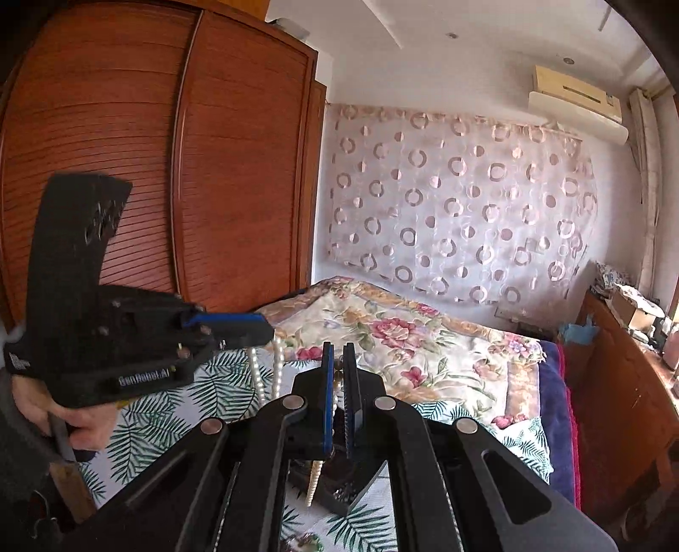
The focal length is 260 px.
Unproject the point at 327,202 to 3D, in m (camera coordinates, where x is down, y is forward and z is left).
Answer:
(-0.770, 2.323, 0.099)

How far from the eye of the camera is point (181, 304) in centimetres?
16.0

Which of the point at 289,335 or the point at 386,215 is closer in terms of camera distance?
the point at 289,335

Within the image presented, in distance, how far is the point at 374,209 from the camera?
6.983 ft

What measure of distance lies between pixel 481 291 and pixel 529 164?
108.5cm

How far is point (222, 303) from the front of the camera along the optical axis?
1.098m

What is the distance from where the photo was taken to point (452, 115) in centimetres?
155.2

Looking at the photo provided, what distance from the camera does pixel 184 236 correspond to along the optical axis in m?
0.837

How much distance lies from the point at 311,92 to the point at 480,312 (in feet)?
6.466

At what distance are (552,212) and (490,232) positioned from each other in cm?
54.7

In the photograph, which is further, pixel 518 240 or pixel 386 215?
pixel 386 215

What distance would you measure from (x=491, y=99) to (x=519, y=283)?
1.460 meters

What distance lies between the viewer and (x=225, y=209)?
0.976 m

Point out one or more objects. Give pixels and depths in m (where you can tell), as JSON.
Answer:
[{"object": "bead string", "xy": [315, 480]}, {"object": "black box", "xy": [343, 488], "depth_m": 0.254}]

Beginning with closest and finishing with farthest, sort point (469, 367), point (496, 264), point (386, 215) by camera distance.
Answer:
point (469, 367) → point (496, 264) → point (386, 215)

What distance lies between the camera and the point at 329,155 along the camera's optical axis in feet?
7.101

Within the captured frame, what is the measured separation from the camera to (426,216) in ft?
6.308

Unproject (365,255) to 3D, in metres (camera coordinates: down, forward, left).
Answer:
(-0.275, 2.297, -0.235)
